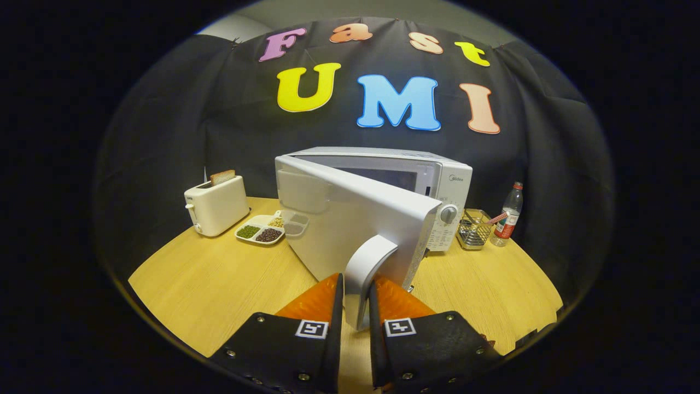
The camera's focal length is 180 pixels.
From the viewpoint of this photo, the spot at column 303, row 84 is 61.5 cm away.
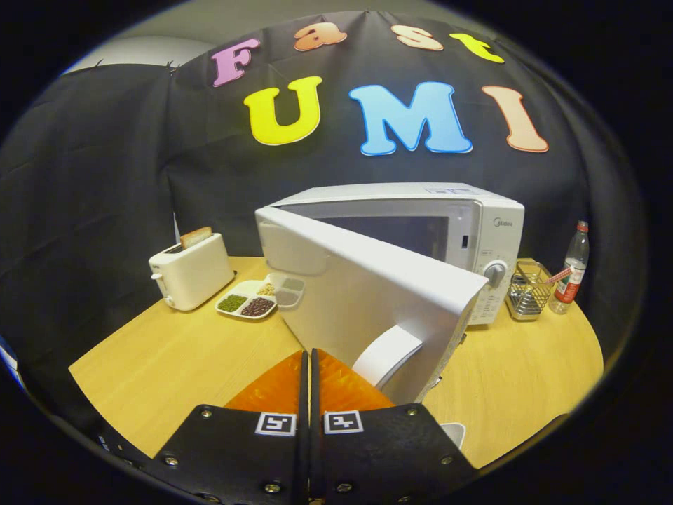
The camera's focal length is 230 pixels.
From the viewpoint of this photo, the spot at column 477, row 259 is 27.7 cm away.
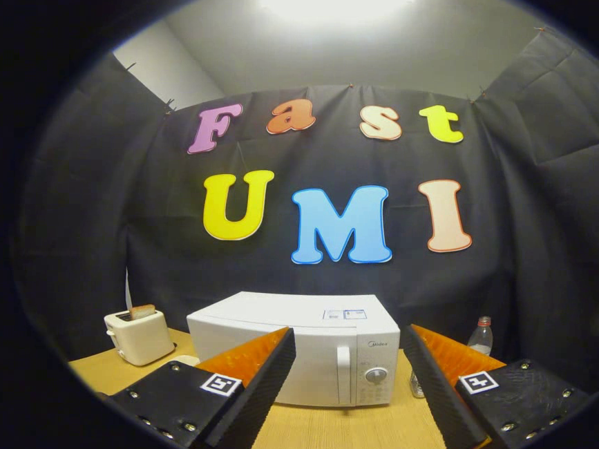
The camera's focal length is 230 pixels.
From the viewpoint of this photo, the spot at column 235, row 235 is 83.5 cm away.
